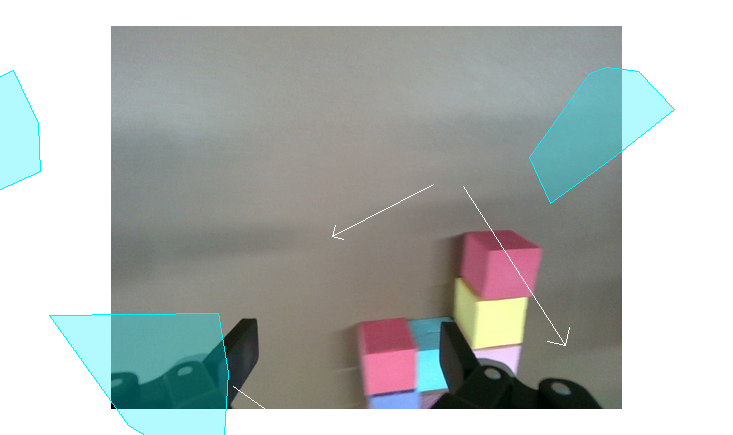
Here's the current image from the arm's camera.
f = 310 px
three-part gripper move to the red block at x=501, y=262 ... 149 mm right, 4 mm up and 161 mm forward.
